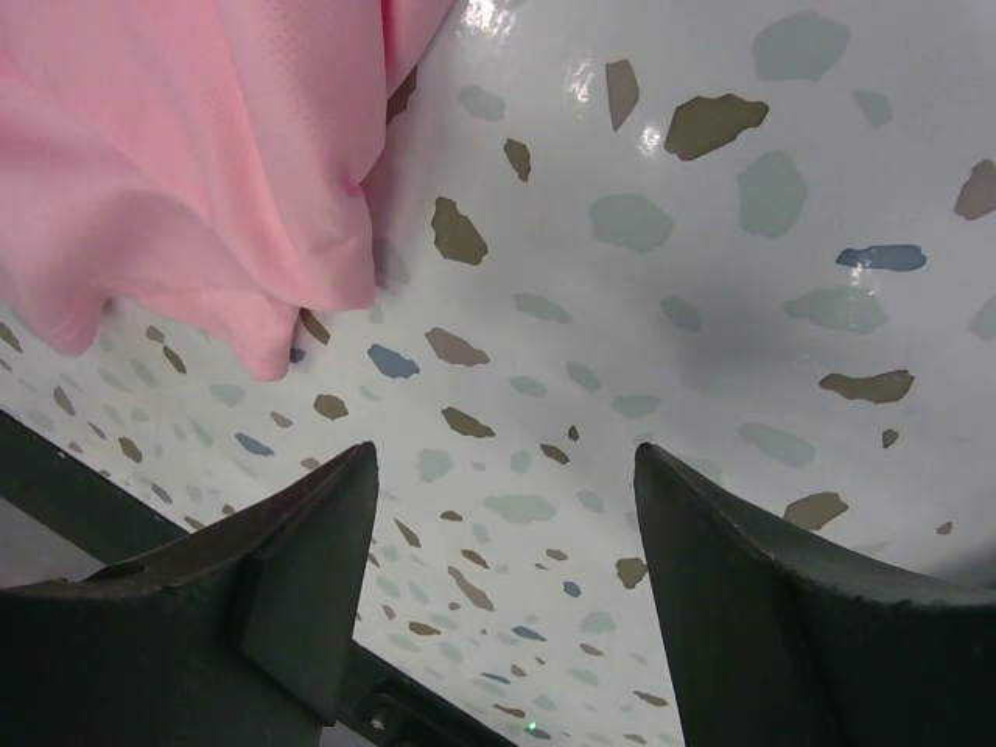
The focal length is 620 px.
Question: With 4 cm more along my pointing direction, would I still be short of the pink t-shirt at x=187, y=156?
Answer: Yes.

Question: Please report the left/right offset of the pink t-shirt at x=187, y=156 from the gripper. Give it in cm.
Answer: 8.6 left

